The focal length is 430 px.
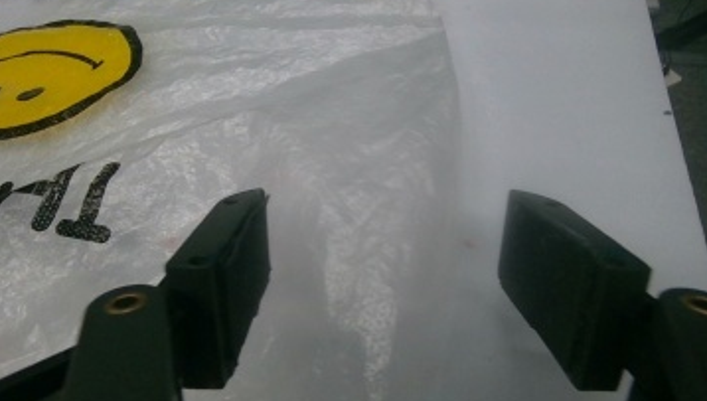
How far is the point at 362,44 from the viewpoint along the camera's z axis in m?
0.177

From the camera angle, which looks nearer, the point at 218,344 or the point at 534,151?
the point at 218,344

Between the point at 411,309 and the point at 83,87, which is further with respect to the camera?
the point at 83,87

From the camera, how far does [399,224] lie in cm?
12.9

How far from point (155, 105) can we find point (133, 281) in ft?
0.283

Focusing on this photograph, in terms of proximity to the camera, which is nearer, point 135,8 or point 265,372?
point 265,372

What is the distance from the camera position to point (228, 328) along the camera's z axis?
0.071 meters

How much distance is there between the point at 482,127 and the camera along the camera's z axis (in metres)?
0.145

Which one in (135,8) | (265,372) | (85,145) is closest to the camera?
(265,372)

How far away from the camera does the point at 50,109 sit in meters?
0.185

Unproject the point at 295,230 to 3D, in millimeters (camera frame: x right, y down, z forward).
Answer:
(-17, 9, 123)

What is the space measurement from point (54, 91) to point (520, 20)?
0.670 ft

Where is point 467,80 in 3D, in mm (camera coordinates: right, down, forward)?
(42, -45, 160)

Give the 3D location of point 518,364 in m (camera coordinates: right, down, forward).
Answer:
(0.040, 0.039, 0.102)

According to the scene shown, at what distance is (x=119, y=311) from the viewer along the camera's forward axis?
6.4 centimetres

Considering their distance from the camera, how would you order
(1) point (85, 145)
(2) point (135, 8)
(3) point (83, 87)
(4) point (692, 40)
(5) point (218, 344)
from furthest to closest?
(4) point (692, 40) > (2) point (135, 8) > (3) point (83, 87) > (1) point (85, 145) > (5) point (218, 344)

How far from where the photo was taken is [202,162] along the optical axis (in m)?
0.152

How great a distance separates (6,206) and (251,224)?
0.127 meters

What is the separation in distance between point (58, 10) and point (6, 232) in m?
0.150

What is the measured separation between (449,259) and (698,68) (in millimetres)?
1218

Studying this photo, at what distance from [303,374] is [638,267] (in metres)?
0.080

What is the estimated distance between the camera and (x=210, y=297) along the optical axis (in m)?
0.069

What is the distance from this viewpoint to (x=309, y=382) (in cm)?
11.0
